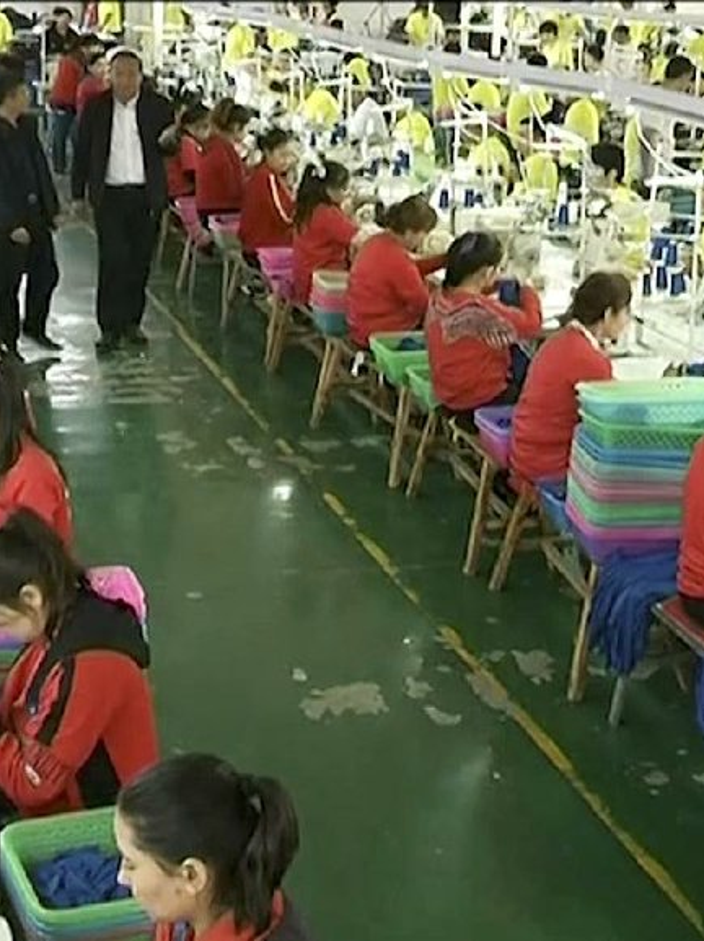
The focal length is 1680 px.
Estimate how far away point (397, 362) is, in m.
6.707
